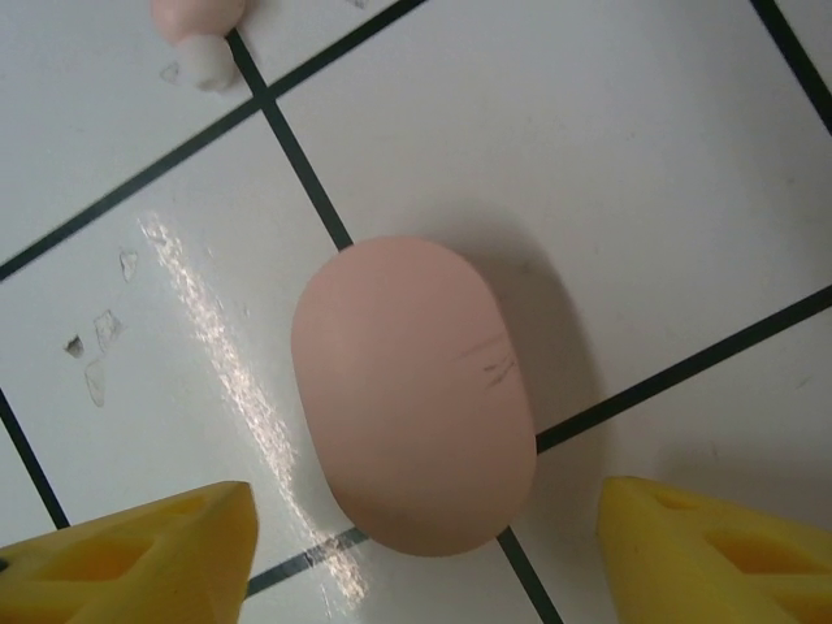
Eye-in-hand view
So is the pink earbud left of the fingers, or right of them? Left.
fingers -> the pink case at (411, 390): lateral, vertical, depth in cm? Left by 0 centimeters / up by 2 centimeters / forward by 1 centimeter.
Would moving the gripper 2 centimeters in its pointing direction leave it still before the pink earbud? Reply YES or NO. YES.
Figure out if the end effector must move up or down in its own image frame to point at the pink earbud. Up.
